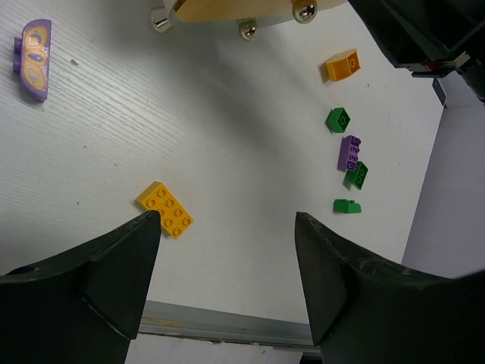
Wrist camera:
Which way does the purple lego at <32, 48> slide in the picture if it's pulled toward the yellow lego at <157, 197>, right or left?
right
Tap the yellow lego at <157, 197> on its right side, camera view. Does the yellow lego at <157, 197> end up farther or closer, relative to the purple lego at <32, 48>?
closer
